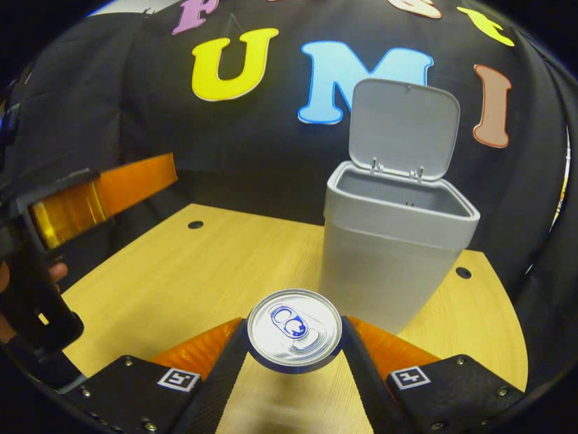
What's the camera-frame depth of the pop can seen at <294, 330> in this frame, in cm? ~11.8 cm.
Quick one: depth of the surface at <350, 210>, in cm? ~25.8 cm.
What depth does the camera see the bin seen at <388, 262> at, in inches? ~10.5 in.
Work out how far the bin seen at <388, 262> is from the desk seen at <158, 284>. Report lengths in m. ~0.488 m.
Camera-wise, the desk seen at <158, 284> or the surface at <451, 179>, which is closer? The desk seen at <158, 284>.
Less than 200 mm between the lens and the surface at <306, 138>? No.
